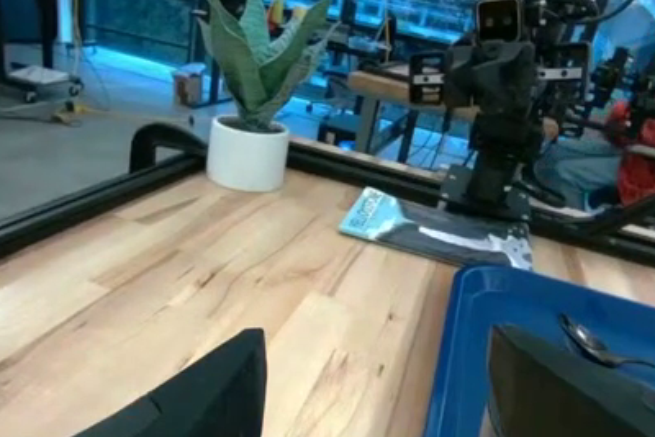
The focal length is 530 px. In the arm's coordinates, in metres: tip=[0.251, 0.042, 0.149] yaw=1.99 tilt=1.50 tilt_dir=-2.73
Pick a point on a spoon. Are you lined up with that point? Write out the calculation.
Spoon: pixel (582, 336)
Going straight down, the gripper lands: below the image
Gap right in the image ~ 0.251 m
Gap up in the image ~ 0.315 m
Image right, in the arm's axes = (cos(yaw), sin(yaw)) = (cos(1.99), sin(1.99)) = (-0.407, 0.913)
Image up, in the arm's axes = (-sin(yaw), cos(yaw)) = (-0.913, -0.407)
Move = gap right * image right + gap up * image up = 0.251 * (-0.407, 0.913) + 0.315 * (-0.913, -0.407) = (-0.390, 0.101) m
New position = tip + move = (0.251, 0.042) + (-0.390, 0.101) = (-0.139, 0.143) m
Distance to move = sqrt((-0.390)**2 + 0.101**2) = 0.403 m
Lined up (within 0.02 m)? 0.403 >= 0.02, so no
